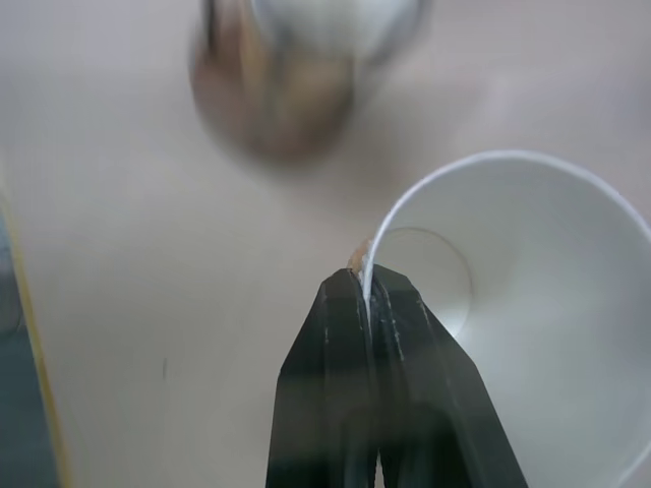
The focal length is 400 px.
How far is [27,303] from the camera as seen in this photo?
0.208 meters

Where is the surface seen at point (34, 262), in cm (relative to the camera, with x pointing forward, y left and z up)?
(21.2, 15.3, -1.0)

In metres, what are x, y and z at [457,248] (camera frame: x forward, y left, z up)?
(0.144, -0.049, -0.002)

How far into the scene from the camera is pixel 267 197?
0.247 meters

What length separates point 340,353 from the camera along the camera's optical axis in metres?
0.064

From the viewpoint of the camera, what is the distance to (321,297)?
0.076 meters

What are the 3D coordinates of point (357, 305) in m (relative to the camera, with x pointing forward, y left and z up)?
(0.073, -0.007, -0.011)

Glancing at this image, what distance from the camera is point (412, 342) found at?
64mm

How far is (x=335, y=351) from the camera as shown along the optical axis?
0.212 ft

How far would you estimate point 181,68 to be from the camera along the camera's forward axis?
23.9 cm

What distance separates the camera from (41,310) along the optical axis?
0.210 m

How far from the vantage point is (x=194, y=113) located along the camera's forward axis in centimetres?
24.0
